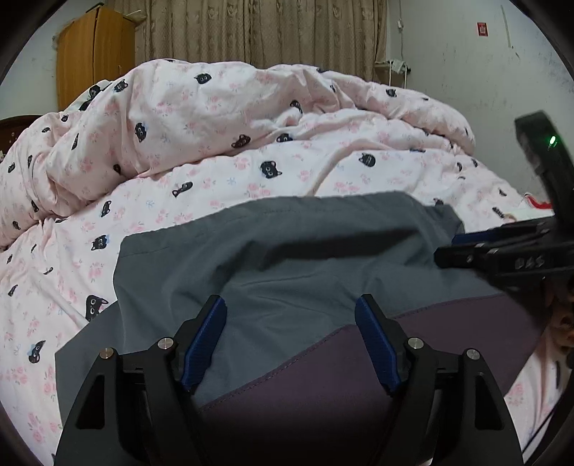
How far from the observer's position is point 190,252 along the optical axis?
127 millimetres

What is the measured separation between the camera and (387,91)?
378 mm

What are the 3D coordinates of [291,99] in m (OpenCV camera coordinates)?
(0.008, -0.268, 0.349)

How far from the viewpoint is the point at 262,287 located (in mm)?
120

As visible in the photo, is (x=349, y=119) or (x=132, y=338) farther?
(x=349, y=119)

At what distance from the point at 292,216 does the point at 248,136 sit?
0.248 metres

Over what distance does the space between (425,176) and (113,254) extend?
0.453m

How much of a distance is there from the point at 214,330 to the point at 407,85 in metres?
2.203

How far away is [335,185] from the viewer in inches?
10.59

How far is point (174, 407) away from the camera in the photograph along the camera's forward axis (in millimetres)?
41

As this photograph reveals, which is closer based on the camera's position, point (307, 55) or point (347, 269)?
point (347, 269)

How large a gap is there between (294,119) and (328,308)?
0.344 metres

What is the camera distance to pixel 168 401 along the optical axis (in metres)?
0.043

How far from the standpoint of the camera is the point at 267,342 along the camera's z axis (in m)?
0.101

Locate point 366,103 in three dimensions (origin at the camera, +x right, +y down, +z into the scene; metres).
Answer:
(0.180, -0.317, 0.405)

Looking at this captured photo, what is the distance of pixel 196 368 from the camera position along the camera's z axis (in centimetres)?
6.6

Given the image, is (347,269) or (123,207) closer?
(347,269)

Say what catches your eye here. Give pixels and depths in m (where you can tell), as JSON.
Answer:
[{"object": "wardrobe", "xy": [93, 54]}, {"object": "grey garment", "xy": [305, 258], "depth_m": 0.133}, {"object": "dark purple panel", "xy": [335, 376]}, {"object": "rumpled pink duvet", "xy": [251, 118], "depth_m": 0.307}]
